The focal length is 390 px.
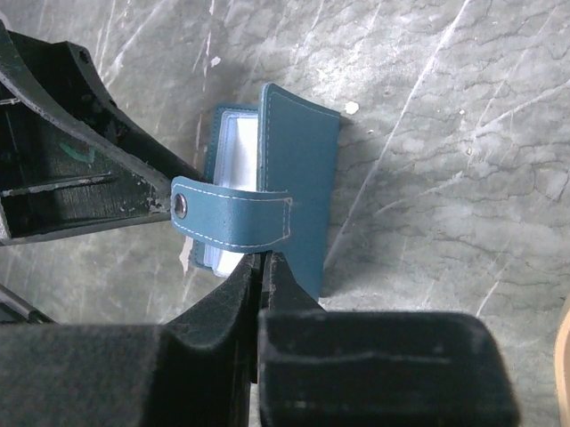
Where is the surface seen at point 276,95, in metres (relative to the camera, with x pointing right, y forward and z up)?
(-0.003, 0.151, 0.046)

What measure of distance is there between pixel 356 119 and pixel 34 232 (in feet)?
0.549

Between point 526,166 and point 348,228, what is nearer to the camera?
point 526,166

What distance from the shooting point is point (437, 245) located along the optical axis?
18.2 cm

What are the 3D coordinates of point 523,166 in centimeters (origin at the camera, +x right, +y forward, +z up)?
(10.0, 16.1, 2.0)

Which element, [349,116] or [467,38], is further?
[349,116]

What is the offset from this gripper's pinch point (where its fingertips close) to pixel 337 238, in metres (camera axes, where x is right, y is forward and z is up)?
(0.036, 0.062, 0.004)

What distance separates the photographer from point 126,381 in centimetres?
3.1

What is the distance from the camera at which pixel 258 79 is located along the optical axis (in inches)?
9.54

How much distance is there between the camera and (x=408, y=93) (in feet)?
0.619

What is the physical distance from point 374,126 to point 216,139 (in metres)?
0.086

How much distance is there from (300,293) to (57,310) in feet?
1.301

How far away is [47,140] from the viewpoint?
0.175 meters

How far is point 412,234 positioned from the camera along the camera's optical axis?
188mm

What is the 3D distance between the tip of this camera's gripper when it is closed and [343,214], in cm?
7.4

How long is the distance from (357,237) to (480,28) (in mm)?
112

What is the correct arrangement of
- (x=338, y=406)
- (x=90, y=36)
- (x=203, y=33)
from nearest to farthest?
(x=338, y=406)
(x=203, y=33)
(x=90, y=36)

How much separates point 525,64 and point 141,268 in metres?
0.287

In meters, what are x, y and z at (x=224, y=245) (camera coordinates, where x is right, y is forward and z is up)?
(-0.021, 0.135, -0.011)

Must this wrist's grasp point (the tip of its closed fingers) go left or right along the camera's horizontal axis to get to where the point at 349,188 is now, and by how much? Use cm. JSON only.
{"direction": "right", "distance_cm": 4.1}

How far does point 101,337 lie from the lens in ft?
0.108

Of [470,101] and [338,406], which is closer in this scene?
[338,406]

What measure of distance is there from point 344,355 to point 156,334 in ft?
0.053

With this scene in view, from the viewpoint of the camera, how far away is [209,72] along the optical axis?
10.53 inches

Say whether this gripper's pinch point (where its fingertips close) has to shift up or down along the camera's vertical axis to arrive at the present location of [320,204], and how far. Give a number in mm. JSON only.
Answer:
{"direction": "up", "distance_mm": 23}

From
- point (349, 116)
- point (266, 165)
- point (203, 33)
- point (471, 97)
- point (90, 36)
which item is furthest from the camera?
point (90, 36)

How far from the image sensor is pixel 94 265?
35.6cm
